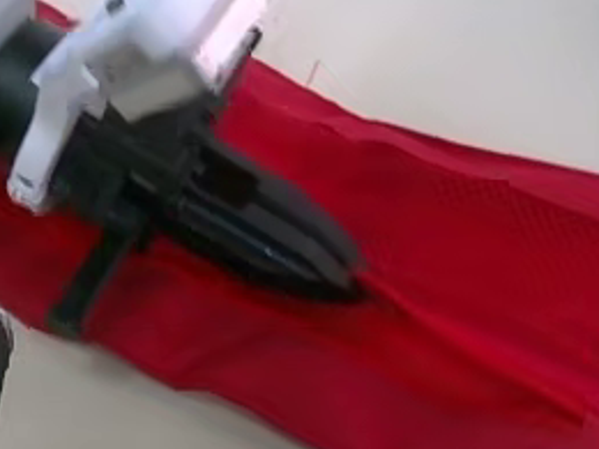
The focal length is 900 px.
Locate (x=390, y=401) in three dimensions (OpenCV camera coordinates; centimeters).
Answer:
(2.7, 5.3, 26.7)

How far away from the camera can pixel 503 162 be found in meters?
0.374

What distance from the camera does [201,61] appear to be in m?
0.232

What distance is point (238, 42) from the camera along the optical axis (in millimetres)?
244

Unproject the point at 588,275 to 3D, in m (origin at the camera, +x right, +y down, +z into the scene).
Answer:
(0.099, 0.018, 0.320)

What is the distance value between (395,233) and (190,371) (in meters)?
0.096

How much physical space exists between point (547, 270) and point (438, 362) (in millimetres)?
63

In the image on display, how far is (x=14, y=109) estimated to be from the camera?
0.276 m

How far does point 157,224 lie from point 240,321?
0.139 feet

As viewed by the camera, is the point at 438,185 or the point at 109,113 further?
the point at 438,185

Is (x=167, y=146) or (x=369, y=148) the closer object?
(x=167, y=146)

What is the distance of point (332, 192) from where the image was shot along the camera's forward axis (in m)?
0.350

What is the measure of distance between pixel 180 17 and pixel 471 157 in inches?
7.07

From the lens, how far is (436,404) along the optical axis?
26.8cm

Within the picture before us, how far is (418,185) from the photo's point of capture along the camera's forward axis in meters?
0.351

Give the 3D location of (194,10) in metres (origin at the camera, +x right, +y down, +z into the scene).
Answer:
(-0.027, -0.054, 0.230)

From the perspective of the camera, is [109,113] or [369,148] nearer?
[109,113]

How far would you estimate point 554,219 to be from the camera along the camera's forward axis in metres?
0.341

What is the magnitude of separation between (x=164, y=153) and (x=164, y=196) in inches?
0.68

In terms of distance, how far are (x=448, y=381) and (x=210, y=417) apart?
7.3 centimetres

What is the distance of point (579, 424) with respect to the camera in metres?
0.266
